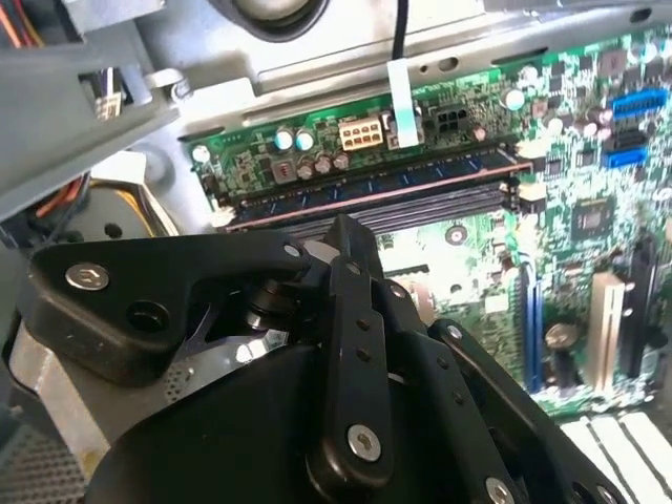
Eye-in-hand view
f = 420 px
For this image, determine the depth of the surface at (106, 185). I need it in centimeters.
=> Approx. 20.3 centimeters
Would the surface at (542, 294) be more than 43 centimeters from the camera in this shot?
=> Nope
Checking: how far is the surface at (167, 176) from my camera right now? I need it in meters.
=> Approx. 0.221 meters
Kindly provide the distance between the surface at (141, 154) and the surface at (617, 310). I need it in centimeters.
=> Approx. 26.0 centimeters
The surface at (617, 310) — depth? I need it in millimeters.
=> Approx. 229 millimeters
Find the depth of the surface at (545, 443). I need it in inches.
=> Approx. 3.4 inches
